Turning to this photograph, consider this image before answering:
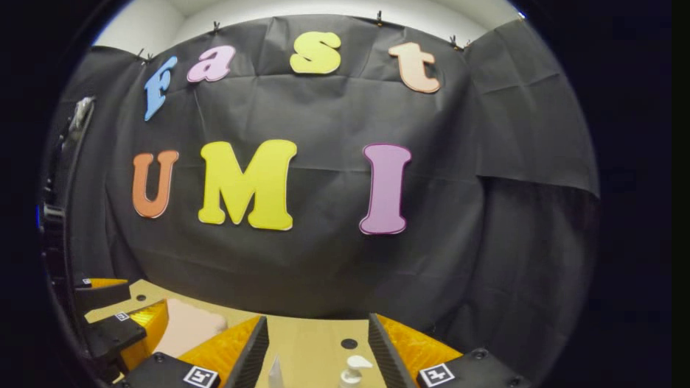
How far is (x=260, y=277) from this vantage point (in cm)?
72.2

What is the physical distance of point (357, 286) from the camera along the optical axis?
0.758 meters

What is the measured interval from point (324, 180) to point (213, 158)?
414 mm

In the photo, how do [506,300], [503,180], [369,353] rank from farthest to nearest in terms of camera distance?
1. [503,180]
2. [506,300]
3. [369,353]

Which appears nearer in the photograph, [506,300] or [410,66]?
[506,300]

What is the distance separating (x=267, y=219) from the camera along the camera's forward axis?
0.729 meters

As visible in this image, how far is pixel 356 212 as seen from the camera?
747mm

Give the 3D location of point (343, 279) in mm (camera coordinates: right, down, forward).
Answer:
(-2, 337, 752)

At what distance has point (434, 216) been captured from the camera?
806 millimetres

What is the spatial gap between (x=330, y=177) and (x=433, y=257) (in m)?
0.509

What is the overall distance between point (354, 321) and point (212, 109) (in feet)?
3.573

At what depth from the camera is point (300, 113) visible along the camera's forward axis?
2.533 feet

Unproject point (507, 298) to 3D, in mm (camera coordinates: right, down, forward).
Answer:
(658, 434, 644)

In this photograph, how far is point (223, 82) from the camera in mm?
739

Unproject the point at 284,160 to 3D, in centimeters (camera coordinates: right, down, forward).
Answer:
(-20.1, -12.9, 74.7)

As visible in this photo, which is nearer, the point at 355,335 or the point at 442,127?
the point at 355,335

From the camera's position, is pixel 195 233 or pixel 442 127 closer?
pixel 195 233

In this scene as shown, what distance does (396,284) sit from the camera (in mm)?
773

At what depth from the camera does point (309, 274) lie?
737mm

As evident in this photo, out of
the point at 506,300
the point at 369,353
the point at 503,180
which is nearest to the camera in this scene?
the point at 369,353

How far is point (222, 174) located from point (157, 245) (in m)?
0.468

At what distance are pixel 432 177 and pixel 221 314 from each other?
0.995 metres

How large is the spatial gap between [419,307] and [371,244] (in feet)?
1.249
